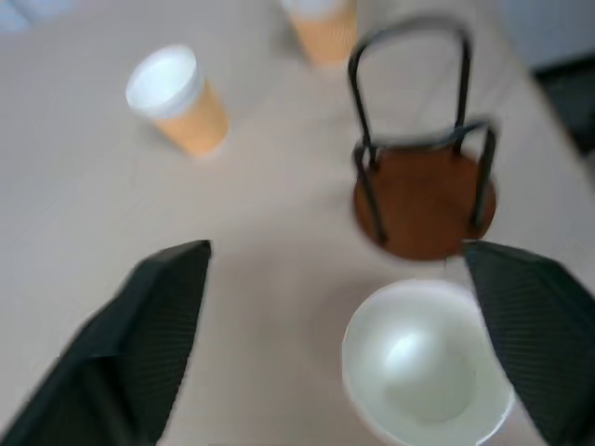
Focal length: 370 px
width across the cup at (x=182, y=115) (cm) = 6
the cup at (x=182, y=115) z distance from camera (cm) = 33
